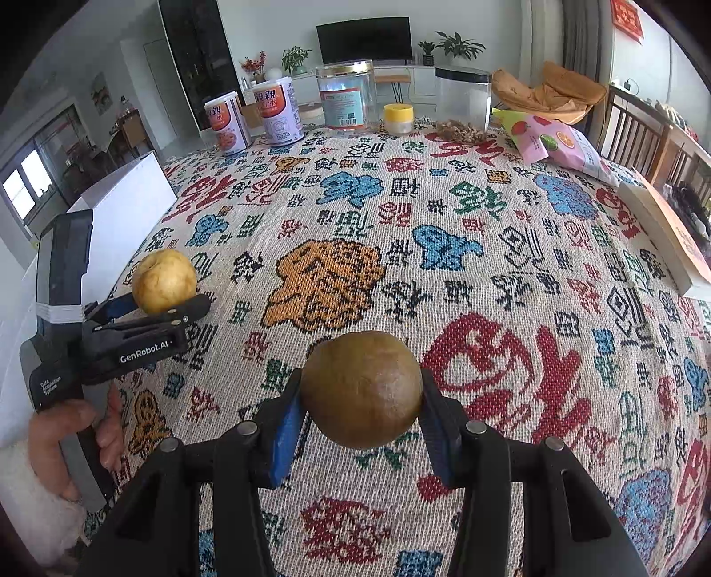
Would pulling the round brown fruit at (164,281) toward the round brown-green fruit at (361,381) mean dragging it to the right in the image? yes
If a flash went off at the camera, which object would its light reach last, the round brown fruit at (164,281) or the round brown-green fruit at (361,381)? the round brown fruit
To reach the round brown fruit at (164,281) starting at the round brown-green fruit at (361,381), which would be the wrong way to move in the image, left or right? right
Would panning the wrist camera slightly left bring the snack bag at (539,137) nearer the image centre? no
